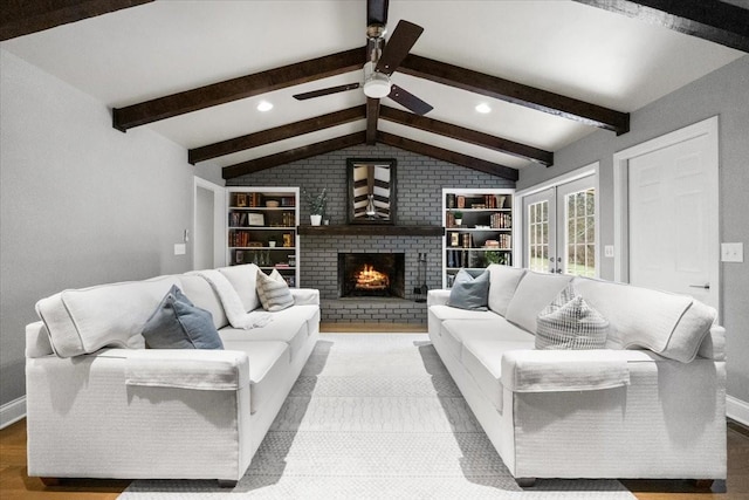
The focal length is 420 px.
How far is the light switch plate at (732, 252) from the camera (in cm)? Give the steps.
Endpoints: (720, 252), (743, 252)
Physical span ≈ 14.5 cm
Span in the image = 743 − 720 = 23 px
Depth = focal length × physical span / span in the image = 420 × 14.5 / 23 = 264.8 cm
